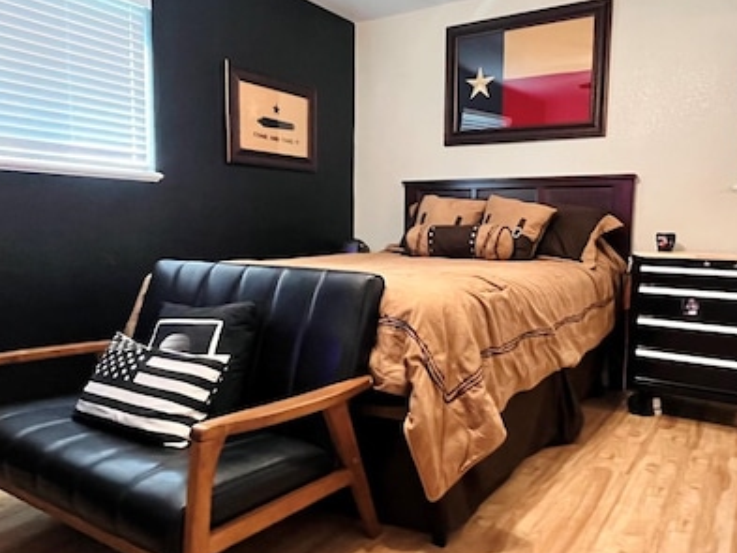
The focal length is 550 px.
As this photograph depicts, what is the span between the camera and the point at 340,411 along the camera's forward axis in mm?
1580

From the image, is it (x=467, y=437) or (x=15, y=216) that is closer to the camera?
(x=467, y=437)

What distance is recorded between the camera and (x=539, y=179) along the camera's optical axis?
3.57m

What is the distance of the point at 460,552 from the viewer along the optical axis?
5.48 feet

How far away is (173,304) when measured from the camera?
2073 millimetres

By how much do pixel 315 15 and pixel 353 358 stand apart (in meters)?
3.23

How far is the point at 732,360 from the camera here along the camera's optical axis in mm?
2516

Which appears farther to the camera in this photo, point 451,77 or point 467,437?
point 451,77

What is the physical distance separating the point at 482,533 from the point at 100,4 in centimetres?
299

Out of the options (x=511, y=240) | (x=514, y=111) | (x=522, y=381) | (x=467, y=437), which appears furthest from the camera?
(x=514, y=111)

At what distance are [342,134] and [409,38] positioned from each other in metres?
0.87

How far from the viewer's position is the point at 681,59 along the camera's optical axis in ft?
9.92

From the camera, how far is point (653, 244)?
10.4 ft

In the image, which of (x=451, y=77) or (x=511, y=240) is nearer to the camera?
(x=511, y=240)

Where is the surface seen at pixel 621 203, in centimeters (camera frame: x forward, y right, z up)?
(325, 156, 45)

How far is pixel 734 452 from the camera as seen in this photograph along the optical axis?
2.32m

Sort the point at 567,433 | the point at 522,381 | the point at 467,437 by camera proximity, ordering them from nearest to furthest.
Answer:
the point at 467,437 < the point at 522,381 < the point at 567,433

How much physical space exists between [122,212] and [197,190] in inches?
19.1

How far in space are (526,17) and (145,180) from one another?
256cm

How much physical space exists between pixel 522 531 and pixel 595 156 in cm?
244

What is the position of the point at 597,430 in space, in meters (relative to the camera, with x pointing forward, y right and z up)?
(2.65, 1.14, -0.76)

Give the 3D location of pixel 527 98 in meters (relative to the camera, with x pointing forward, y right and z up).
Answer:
(3.61, 1.08, 1.19)

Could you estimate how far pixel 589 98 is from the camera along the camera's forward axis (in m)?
3.35
